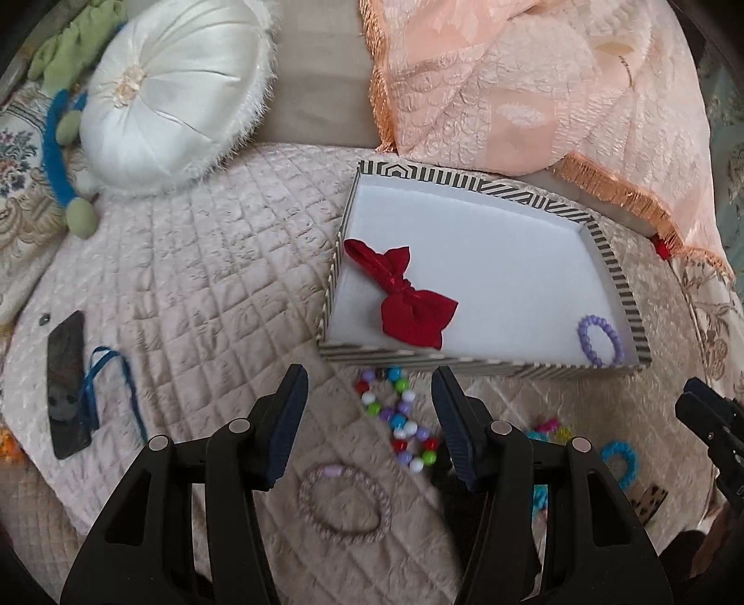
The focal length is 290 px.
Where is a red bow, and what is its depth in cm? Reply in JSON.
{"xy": [409, 306], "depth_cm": 20.8}
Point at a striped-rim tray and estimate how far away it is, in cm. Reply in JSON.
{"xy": [465, 179], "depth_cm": 30.4}
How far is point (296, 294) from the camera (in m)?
0.245
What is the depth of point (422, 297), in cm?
22.4
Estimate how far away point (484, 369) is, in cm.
19.2
